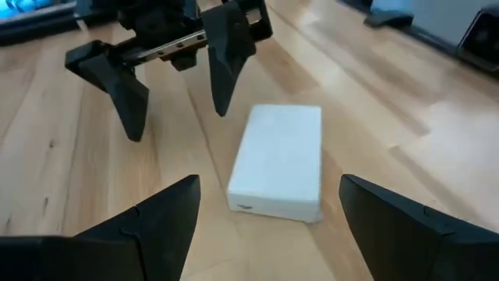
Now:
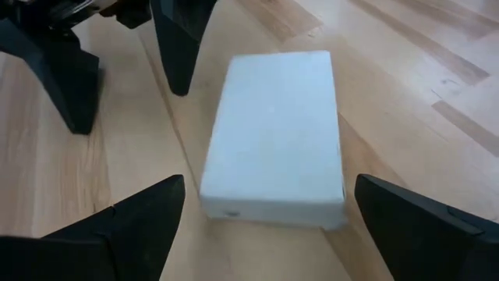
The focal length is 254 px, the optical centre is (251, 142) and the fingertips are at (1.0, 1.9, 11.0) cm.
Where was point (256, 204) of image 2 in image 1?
[263, 201]
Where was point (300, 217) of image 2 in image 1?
[291, 212]
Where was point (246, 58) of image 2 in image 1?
[264, 106]
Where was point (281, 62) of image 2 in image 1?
[287, 110]
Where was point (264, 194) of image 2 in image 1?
[269, 194]
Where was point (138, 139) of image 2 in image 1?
[183, 154]
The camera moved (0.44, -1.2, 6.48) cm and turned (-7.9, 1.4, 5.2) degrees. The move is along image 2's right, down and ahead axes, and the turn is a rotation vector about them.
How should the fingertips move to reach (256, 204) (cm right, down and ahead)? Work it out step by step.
In image 1: (263, 201)
Lens distortion: small
With the camera's turn undone = (263, 201) rotated by (7.9, -1.4, -5.2) degrees = (260, 164)
Disparity in y = 164 - 204 = -40 px
Pixels from centre = 164 - 142 = 22 px
Depth = (focal length * move down - pixels from centre * move ahead) / disparity = (254 * (-1.2) - 22 * 6.48) / (-40) = (-304.8 - 142.56) / (-40) = -447.36 / (-40) = 11.2 cm
Right of the camera = (x - centre x) * depth / focal length = (256 - 251) * 11.2 / 254 = 0.2 cm
Down from the camera = (y - centre y) * depth / focal length = (204 - 142) * 11.2 / 254 = 2.7 cm
Offset = (right, down, depth) - fingertips = (0.2, 2.7, 11.2) - (1.0, 1.9, 11.0) = (-0.8, 0.8, 0.2) cm
If I closed now, would that point be between the fingertips? yes
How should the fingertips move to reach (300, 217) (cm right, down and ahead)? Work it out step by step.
In image 1: (291, 212)
Lens distortion: small
With the camera's turn undone = (291, 212) rotated by (7.9, -1.4, -5.2) degrees = (288, 172)
Disparity in y = 172 - 217 = -45 px
Pixels from centre = 172 - 142 = 30 px
Depth = (focal length * move down - pixels from centre * move ahead) / disparity = (254 * (-1.2) - 30 * 6.48) / (-45) = (-304.8 - 194.4) / (-45) = -499.2 / (-45) = 11.1 cm
Right of the camera = (x - centre x) * depth / focal length = (300 - 251) * 11.1 / 254 = 2.1 cm
Down from the camera = (y - centre y) * depth / focal length = (217 - 142) * 11.1 / 254 = 3.3 cm
Offset = (right, down, depth) - fingertips = (2.1, 3.3, 11.1) - (1.0, 1.9, 11.0) = (1.1, 1.4, 0.1) cm
If I closed now, would that point be between the fingertips? maybe
